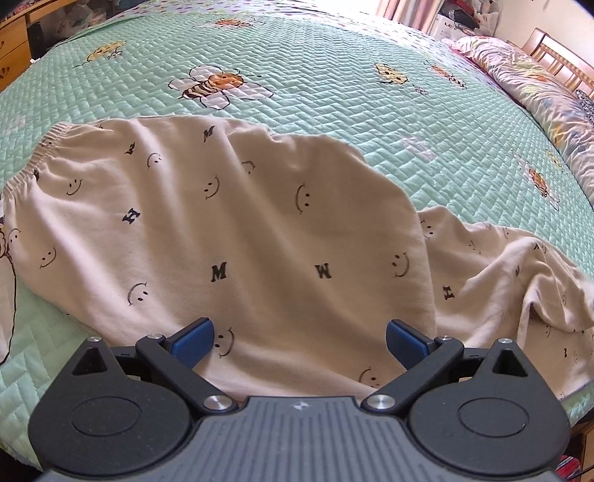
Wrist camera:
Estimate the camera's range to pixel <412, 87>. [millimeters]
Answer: 417 millimeters
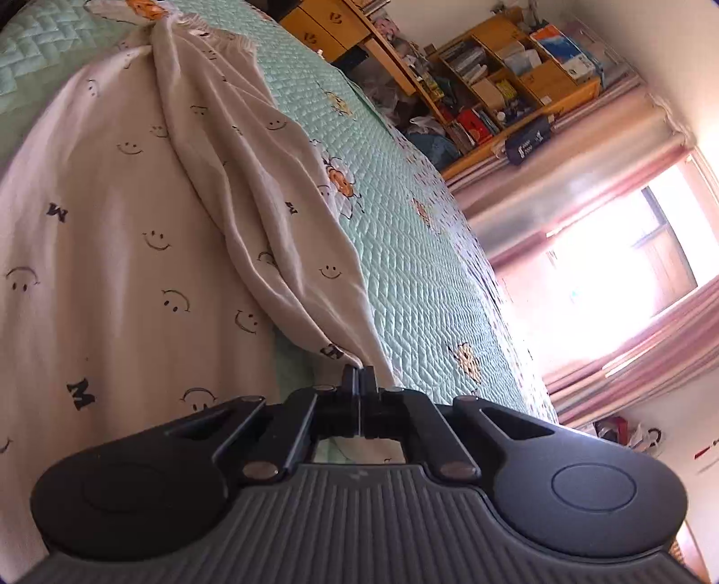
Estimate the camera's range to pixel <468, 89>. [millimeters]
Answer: 2131 millimeters
